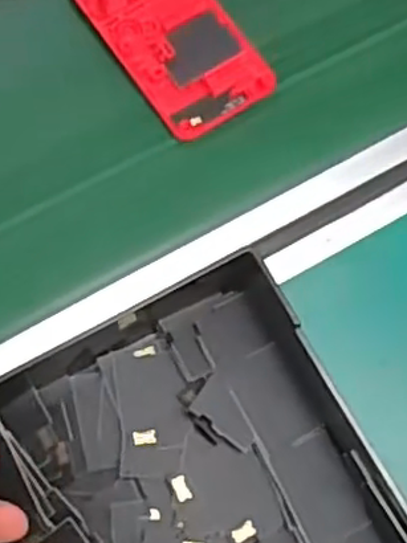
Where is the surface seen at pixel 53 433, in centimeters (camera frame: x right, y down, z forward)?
(-6.3, 6.9, 34.1)

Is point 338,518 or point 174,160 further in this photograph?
point 174,160

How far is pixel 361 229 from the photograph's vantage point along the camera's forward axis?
1.323 feet

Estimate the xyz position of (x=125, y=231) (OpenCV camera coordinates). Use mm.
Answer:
(-40, -21, 415)

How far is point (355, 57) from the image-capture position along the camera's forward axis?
0.434 metres

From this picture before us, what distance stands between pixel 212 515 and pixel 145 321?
0.089m

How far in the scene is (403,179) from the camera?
41.6cm

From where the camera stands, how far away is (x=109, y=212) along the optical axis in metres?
0.409

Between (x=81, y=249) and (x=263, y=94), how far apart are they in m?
0.123

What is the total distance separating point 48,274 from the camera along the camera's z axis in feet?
1.350

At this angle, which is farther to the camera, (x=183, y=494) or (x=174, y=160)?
(x=174, y=160)

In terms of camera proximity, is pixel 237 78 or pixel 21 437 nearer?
pixel 21 437

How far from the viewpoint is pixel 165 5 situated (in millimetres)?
431

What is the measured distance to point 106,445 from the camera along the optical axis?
34.2cm

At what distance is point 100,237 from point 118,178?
3.2cm

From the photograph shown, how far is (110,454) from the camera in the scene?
13.41 inches

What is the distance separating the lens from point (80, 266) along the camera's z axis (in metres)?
0.415

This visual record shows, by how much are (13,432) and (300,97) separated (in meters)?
0.222

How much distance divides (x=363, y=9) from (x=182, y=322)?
23.8 cm

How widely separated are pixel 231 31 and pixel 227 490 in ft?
0.773

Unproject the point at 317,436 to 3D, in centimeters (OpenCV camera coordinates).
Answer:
(4.8, 7.0, 34.9)
